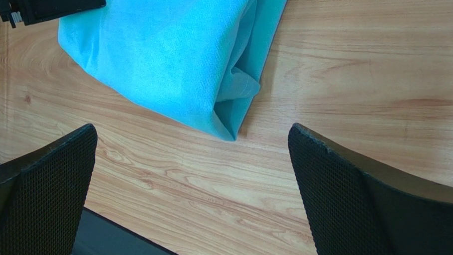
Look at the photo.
**hmm, the shirt at pixel column 180, row 15... left of my hand or right?**
Left

**Suppose you drive the end effector forward by 2 in. Would you still come up short of the shirt at pixel column 180, row 15? Reply YES or NO.**
YES

